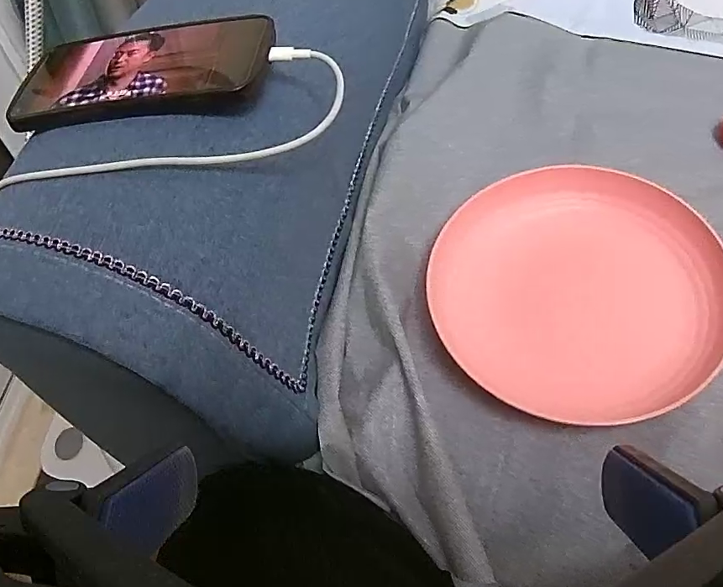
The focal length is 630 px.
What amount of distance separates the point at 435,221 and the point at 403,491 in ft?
0.596

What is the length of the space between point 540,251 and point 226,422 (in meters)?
0.233

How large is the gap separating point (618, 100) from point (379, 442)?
36.0 cm

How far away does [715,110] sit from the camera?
0.466 metres

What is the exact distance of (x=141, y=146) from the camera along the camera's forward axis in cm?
30.3

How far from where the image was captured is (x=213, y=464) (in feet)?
1.101

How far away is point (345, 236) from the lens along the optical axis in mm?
419

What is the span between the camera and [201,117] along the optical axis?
1.042ft

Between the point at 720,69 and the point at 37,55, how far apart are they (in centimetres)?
75.9

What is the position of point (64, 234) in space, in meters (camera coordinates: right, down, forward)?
(-0.141, -0.028, 0.272)

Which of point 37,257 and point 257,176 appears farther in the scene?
point 257,176

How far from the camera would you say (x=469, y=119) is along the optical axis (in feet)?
1.582

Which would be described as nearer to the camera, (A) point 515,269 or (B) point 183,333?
(B) point 183,333

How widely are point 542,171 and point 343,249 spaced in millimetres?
148

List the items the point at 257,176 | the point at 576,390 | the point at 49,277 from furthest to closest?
the point at 576,390 → the point at 257,176 → the point at 49,277

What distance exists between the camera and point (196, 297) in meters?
0.275

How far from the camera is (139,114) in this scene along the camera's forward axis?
0.316 m

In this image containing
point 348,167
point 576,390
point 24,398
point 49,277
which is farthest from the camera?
point 24,398

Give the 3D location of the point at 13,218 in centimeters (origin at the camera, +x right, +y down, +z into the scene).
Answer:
(-17.8, -3.8, 28.2)

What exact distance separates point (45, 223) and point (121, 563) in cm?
24.7

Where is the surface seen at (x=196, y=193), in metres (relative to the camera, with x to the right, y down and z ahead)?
(-0.080, -0.048, 0.294)

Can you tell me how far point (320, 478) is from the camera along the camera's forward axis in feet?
1.094

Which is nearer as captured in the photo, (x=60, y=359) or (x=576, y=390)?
(x=60, y=359)
